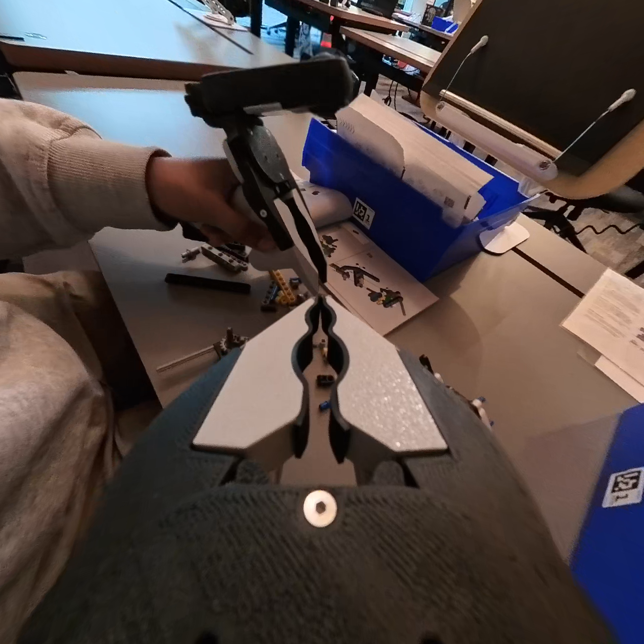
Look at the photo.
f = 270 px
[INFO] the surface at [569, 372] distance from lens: 13.0 inches.
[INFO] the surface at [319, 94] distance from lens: 7.6 inches.
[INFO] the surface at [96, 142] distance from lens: 8.4 inches.
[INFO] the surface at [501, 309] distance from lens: 14.9 inches.
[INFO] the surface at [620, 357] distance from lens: 14.5 inches.
